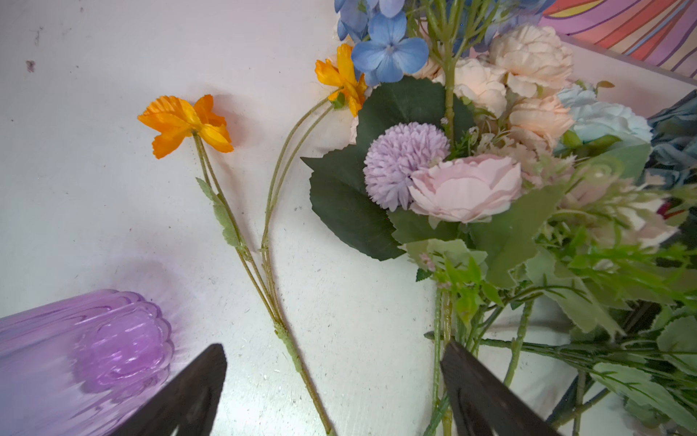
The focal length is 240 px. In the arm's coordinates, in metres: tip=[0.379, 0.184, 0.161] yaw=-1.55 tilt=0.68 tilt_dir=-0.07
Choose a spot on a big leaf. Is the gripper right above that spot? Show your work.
Big leaf: at (504, 237)
Spot straight below the gripper: (321, 306)
Offset right in the image ≈ 0.096 m
Offset up in the image ≈ 0.047 m
Image right, in the arm's axes = (cos(yaw), sin(yaw)) = (cos(-1.55), sin(-1.55)) = (0.021, -1.000)
Image up, in the arm's axes = (-sin(yaw), cos(yaw)) = (1.000, 0.021)
Move = offset right × image right + offset up × image up = 0.096 × (0.021, -1.000) + 0.047 × (1.000, 0.021) = (0.049, -0.095) m
New position = tip + move = (0.379, 0.184) + (0.049, -0.095) = (0.428, 0.089) m
Distance to move = √(0.049² + (-0.095)²) = 0.107 m
Lined up (within 0.02 m)? 0.107 ≥ 0.02, so no
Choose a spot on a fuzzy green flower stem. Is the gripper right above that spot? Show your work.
Fuzzy green flower stem: at (516, 346)
Spot straight below the gripper: (321, 306)
Offset right in the image ≈ 0.168 m
Offset up in the image ≈ -0.029 m
Image right, in the arm's axes = (cos(yaw), sin(yaw)) = (cos(-1.55), sin(-1.55)) = (0.021, -1.000)
Image up, in the arm's axes = (-sin(yaw), cos(yaw)) = (1.000, 0.021)
Move = offset right × image right + offset up × image up = 0.168 × (0.021, -1.000) + (-0.029) × (1.000, 0.021) = (-0.025, -0.169) m
New position = tip + move = (0.379, 0.184) + (-0.025, -0.169) = (0.354, 0.015) m
Distance to move = √((-0.025)² + (-0.169)²) = 0.171 m
Lined up (within 0.02 m)? 0.171 ≥ 0.02, so no
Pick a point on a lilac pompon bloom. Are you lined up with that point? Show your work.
Lilac pompon bloom: at (412, 146)
Spot straight below the gripper: (321, 306)
Offset right in the image ≈ 0.058 m
Offset up in the image ≈ 0.107 m
Image right, in the arm's axes = (cos(yaw), sin(yaw)) = (cos(-1.55), sin(-1.55)) = (0.021, -1.000)
Image up, in the arm's axes = (-sin(yaw), cos(yaw)) = (1.000, 0.021)
Move = offset right × image right + offset up × image up = 0.058 × (0.021, -1.000) + 0.107 × (1.000, 0.021) = (0.108, -0.056) m
New position = tip + move = (0.379, 0.184) + (0.108, -0.056) = (0.487, 0.128) m
Distance to move = √(0.108² + (-0.056)²) = 0.122 m
Lined up (within 0.02 m)? 0.122 ≥ 0.02, so no
